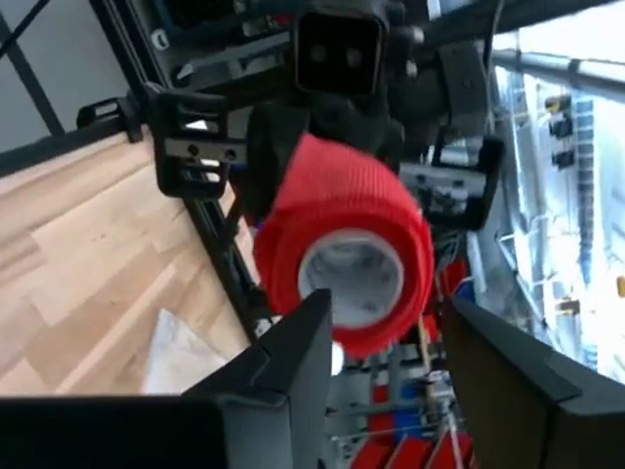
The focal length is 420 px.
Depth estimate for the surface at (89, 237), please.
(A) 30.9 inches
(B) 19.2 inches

B

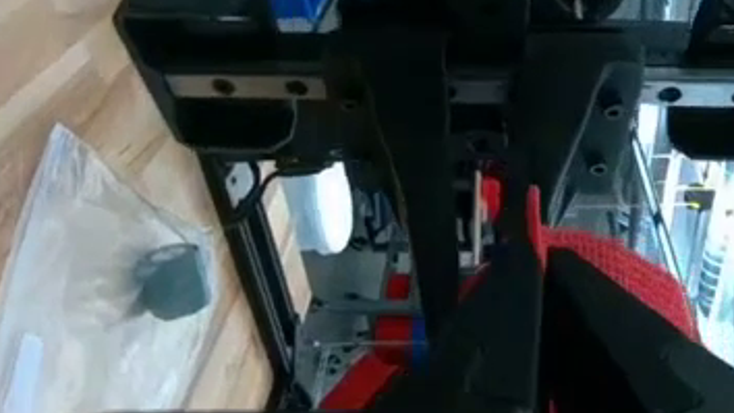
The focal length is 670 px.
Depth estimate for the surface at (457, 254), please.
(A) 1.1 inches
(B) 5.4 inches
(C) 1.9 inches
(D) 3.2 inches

B

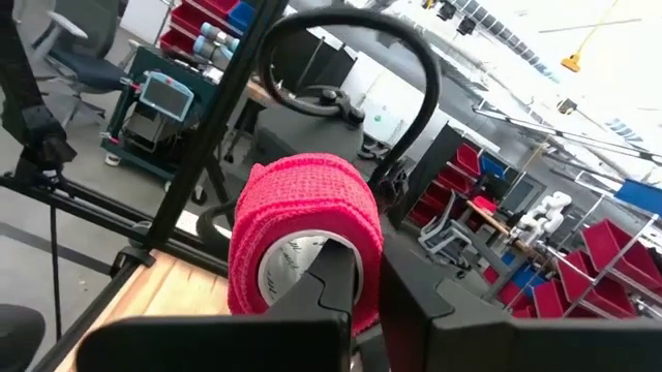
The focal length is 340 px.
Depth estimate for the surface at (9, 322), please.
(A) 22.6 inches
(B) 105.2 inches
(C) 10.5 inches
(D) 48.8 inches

A

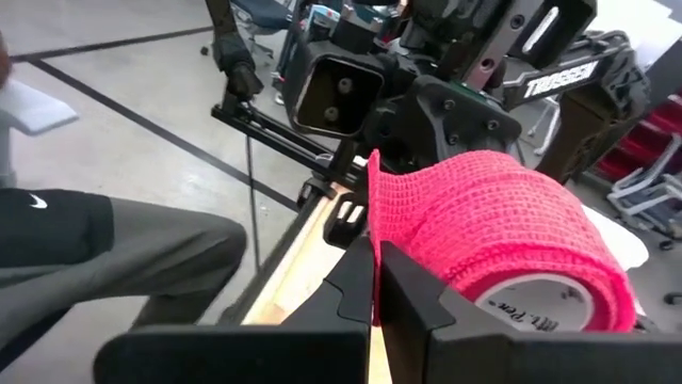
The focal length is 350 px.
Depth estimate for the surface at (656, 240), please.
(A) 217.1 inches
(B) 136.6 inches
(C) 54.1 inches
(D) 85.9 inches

B

